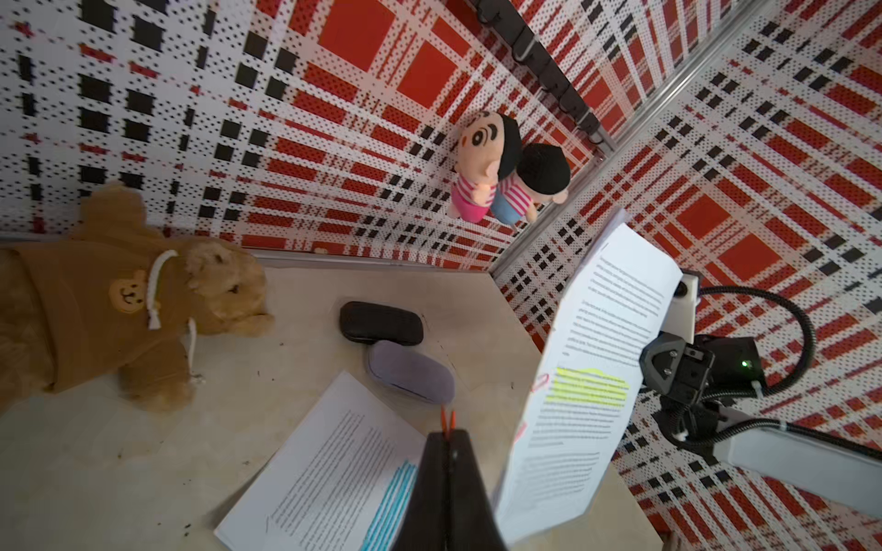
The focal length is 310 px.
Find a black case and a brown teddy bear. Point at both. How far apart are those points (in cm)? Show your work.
Black case: at (369, 322), depth ≈ 50.3 cm
Brown teddy bear: at (105, 295), depth ≈ 26.9 cm
Gap in the image plane ≈ 18.1 cm
Depth gap = 50.3 - 26.9 = 23.4 cm
Total distance = √(gap in the image plane² + depth gap²) = √(18.1² + 23.4²) = 29.6 cm
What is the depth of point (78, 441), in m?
0.27
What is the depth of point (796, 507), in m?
0.59
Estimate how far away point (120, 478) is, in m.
0.27
